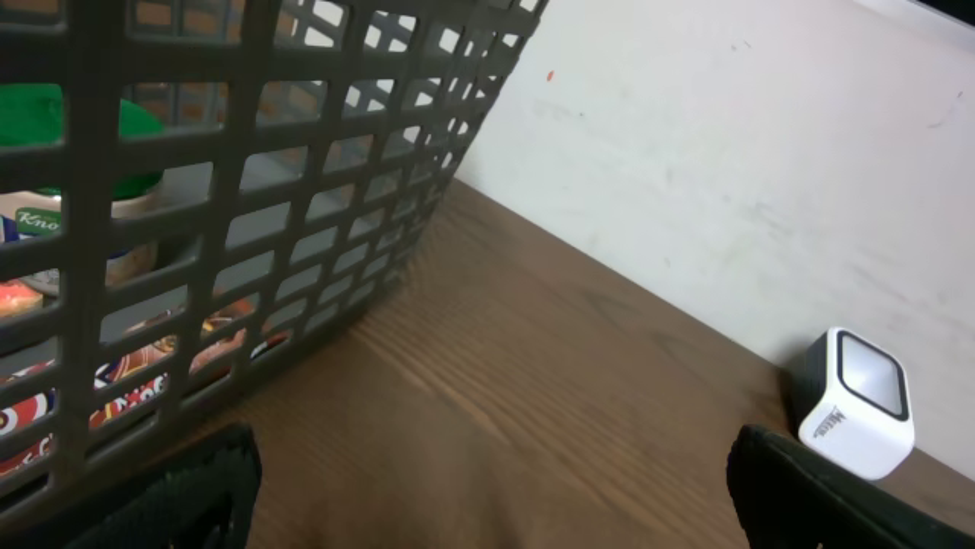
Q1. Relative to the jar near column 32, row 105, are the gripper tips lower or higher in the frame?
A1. In the frame, the gripper tips appear lower than the jar near column 32, row 105.

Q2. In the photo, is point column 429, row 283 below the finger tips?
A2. No.

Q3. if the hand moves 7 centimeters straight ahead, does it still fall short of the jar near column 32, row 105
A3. yes

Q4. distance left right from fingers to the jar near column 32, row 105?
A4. Maybe 20.7 centimeters to the left.

